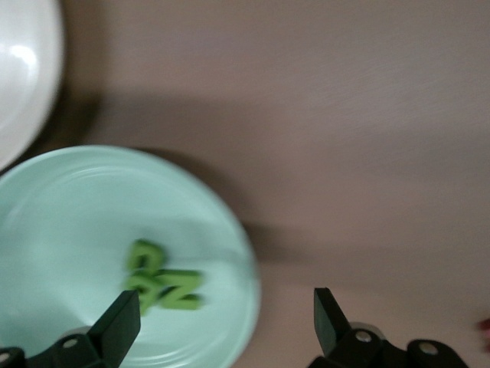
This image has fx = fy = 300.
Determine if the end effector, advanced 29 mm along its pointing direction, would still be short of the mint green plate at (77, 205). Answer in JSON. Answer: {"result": true}
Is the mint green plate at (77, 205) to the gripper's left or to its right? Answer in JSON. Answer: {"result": "left"}
